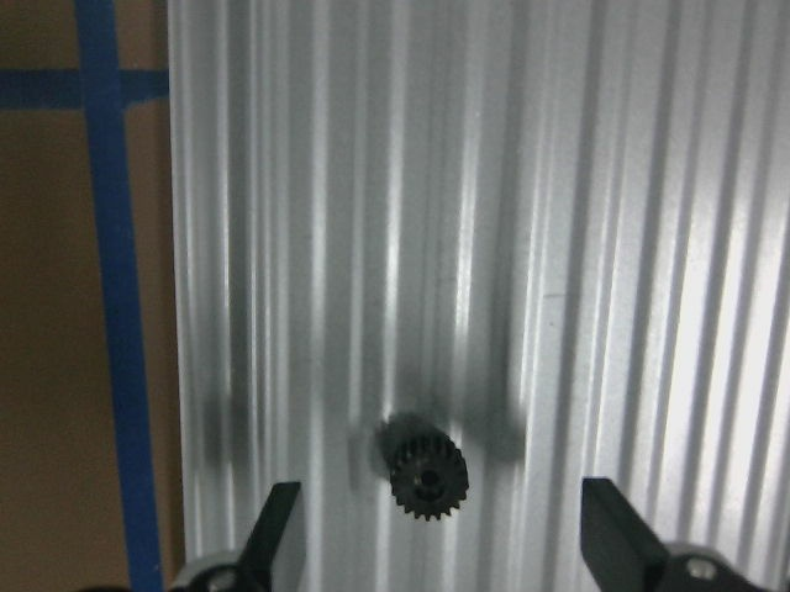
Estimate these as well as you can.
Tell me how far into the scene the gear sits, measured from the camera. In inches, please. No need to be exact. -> 6
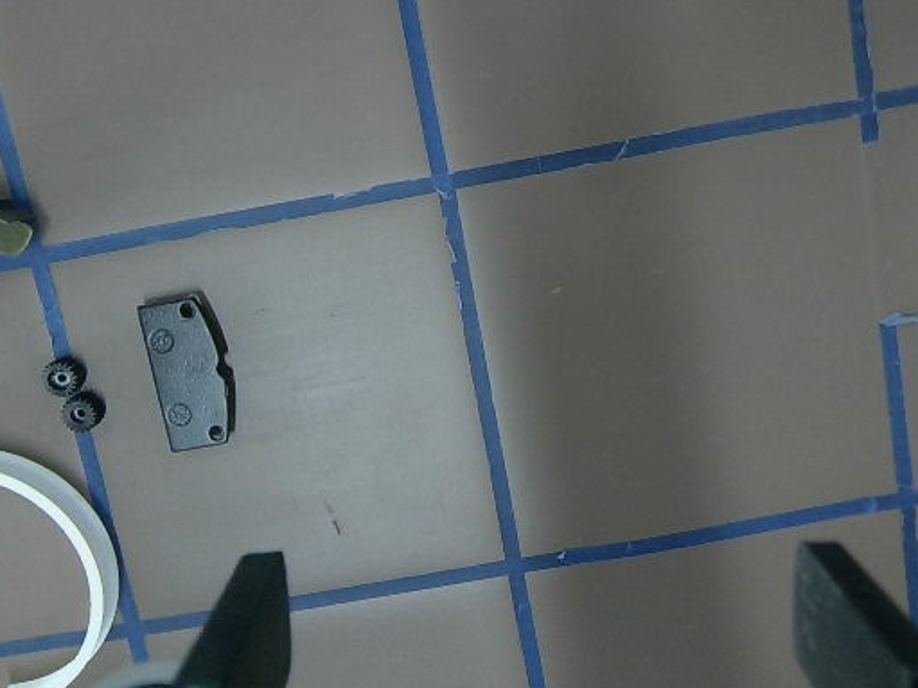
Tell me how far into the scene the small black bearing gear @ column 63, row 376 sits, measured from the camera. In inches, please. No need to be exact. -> 19
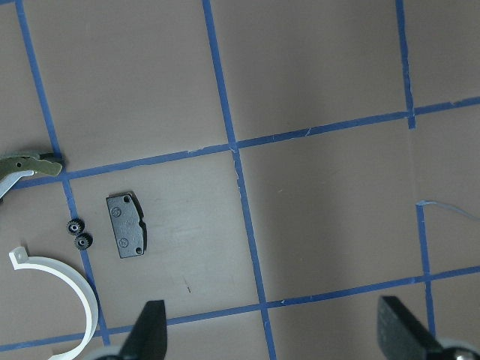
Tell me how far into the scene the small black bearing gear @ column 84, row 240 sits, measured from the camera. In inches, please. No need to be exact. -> 19
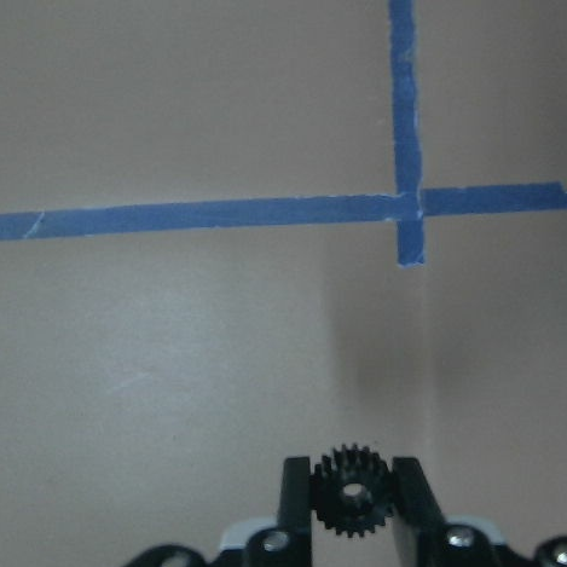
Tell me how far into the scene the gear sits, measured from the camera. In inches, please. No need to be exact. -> 6
